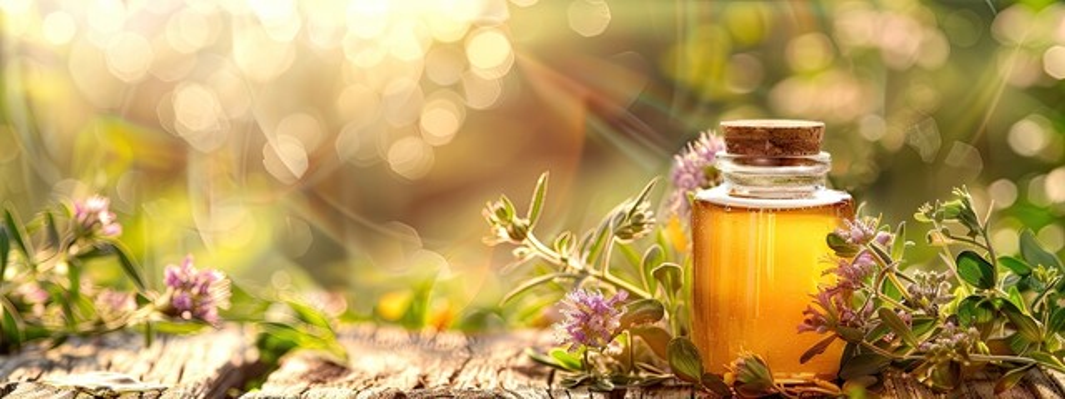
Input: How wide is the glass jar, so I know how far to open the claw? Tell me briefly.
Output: Width-wise, the glass jar comes in at 4.4 cm.
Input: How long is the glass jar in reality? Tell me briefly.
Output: Along its longest axis, the glass jar measures 7.6 cm.
